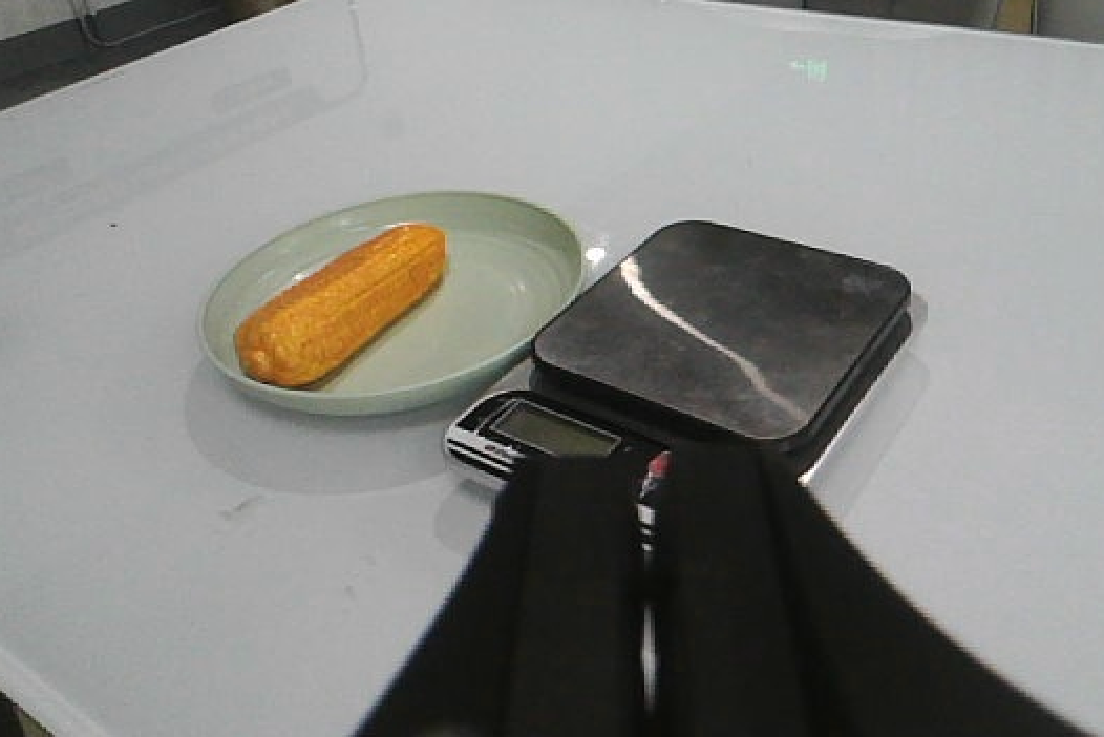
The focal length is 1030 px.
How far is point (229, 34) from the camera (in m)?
1.040
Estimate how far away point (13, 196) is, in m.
0.742
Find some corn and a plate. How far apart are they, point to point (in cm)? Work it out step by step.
Corn: pixel (322, 320), depth ~ 49.3 cm
Plate: pixel (513, 257), depth ~ 58.8 cm
Difference in the image plane ~ 8.6 cm
Depth difference = 58.8 - 49.3 = 9.5 cm
Distance = sqrt(difference in the image plane**2 + depth difference**2) = sqrt(8.6**2 + 9.5**2) = 12.8 cm
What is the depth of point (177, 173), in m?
0.756
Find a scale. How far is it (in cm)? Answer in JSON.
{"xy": [723, 332], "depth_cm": 45.7}
